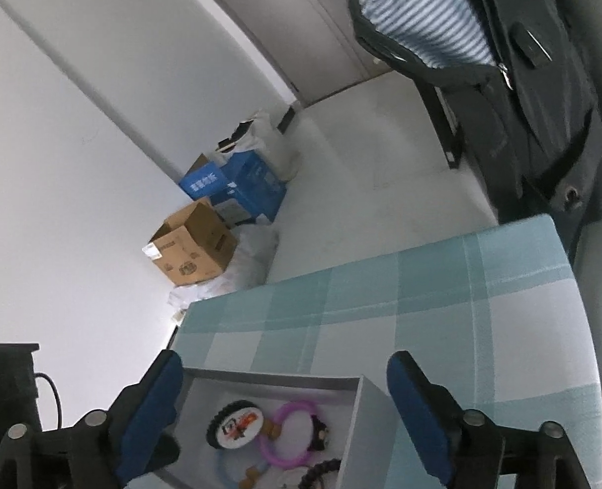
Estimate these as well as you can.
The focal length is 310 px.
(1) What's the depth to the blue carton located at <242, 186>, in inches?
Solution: ~48.8in
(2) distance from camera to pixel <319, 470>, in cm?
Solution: ~15.7cm
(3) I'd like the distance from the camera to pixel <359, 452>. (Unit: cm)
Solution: ~12.2cm
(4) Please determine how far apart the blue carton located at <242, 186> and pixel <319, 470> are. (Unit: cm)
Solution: ~117.6cm
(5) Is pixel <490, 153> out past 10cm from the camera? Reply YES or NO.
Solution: YES
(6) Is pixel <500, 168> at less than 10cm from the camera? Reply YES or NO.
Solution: NO
